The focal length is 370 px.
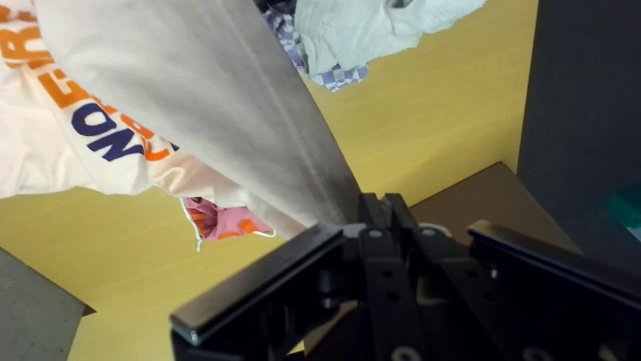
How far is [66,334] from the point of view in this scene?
0.683 m

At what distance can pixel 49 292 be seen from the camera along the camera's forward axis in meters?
0.669

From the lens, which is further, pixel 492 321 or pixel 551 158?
pixel 551 158

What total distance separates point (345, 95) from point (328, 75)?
5.2 centimetres

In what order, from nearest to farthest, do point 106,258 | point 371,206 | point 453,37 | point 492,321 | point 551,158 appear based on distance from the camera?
point 492,321 → point 371,206 → point 453,37 → point 106,258 → point 551,158

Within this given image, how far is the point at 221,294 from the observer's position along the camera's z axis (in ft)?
0.315

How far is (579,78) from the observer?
1225 millimetres

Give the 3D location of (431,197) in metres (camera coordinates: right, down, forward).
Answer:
(0.205, 0.030, 0.680)

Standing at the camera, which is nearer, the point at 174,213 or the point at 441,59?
the point at 441,59

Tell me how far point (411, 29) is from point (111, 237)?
0.575m

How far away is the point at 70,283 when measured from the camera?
69.5 cm

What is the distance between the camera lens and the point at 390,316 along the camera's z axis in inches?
3.18

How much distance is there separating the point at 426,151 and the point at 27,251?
0.691 metres

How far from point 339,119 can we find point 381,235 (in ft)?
1.392

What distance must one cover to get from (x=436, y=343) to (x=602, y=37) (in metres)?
1.452

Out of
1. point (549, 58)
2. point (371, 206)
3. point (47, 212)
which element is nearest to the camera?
point (371, 206)

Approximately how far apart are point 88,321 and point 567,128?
1.586m

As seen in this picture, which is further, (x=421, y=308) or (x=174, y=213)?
(x=174, y=213)

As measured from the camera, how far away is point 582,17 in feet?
3.609

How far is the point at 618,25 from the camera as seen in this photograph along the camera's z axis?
113.3 cm

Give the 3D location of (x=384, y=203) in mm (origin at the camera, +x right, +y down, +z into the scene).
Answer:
(27, 9, 158)

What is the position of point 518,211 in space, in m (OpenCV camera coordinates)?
(0.315, 0.048, 0.587)

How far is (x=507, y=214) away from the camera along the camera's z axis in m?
0.592
